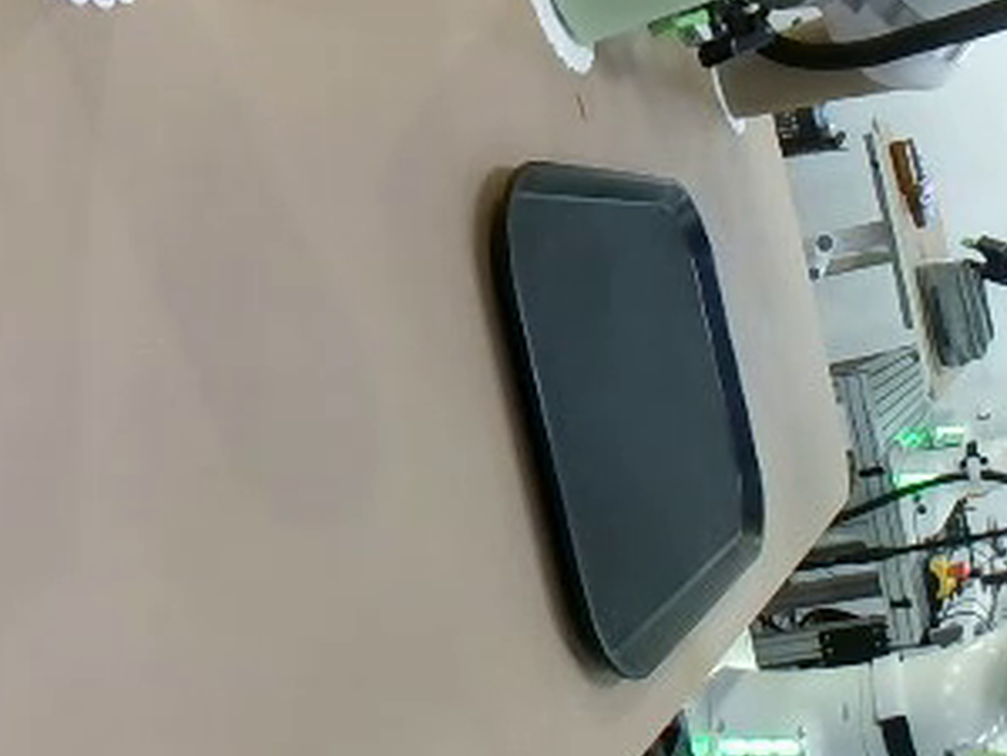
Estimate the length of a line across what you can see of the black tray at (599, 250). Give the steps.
Real span ≈ 26.7 cm
Edges: (581, 170), (685, 632)
Span in pixels = √((685 - 581)² + (632 - 170)²) = 474 px
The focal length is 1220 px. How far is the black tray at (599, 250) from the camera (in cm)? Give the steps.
Depth = focal length × real span / span in pixels = 1220 × 26.7 / 474 = 68.7 cm
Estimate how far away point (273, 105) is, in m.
0.42
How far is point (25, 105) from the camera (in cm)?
29.8
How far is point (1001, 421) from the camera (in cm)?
256.4
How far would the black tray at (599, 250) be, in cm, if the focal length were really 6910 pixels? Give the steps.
Depth = focal length × real span / span in pixels = 6910 × 26.7 / 474 = 389.2 cm
